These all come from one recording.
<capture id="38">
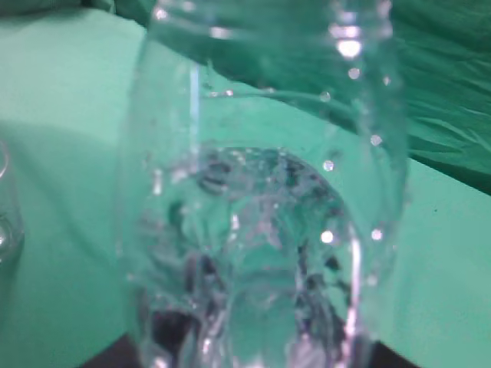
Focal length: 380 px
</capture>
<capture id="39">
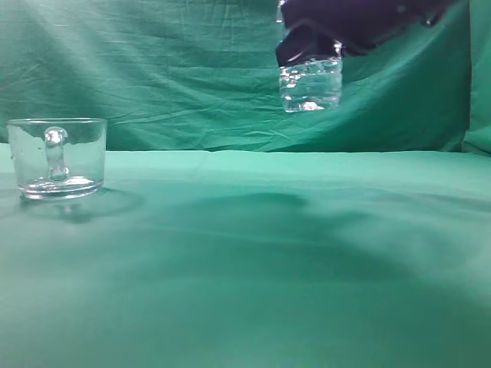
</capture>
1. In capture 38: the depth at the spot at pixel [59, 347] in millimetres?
The spot at pixel [59, 347] sits about 236 mm away.
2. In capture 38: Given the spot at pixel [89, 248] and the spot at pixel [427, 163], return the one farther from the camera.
Probably the spot at pixel [427, 163].
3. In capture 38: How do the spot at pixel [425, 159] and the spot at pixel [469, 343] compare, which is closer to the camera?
Going with the spot at pixel [469, 343].
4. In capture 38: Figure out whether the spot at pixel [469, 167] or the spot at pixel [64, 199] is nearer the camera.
Closer: the spot at pixel [64, 199]
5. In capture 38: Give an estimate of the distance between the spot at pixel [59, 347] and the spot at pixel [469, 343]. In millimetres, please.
It comes to 271 mm.
